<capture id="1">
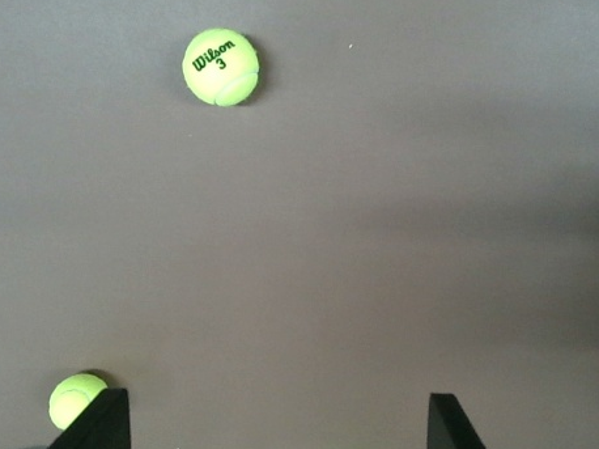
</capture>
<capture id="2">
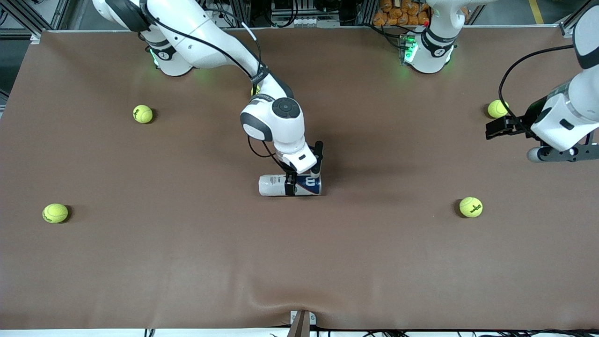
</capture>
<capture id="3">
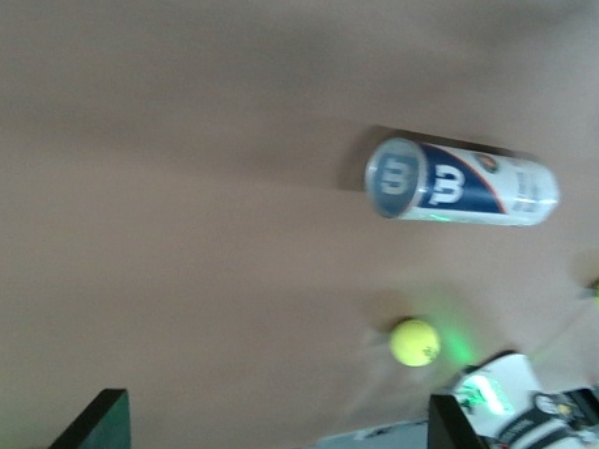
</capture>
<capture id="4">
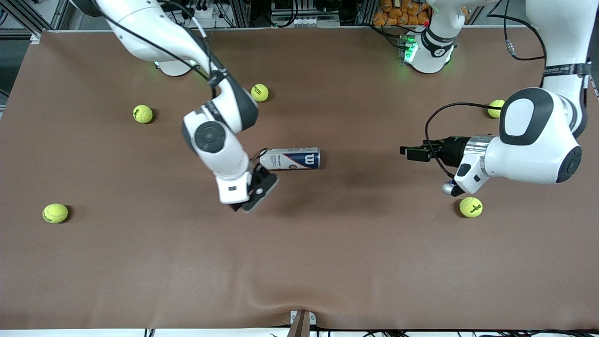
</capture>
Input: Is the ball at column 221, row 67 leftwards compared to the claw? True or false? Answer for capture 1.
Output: True.
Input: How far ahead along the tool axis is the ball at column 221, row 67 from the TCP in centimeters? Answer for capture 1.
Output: 29.6 cm.
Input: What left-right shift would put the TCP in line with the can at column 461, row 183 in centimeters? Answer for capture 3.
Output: 14.9 cm right.
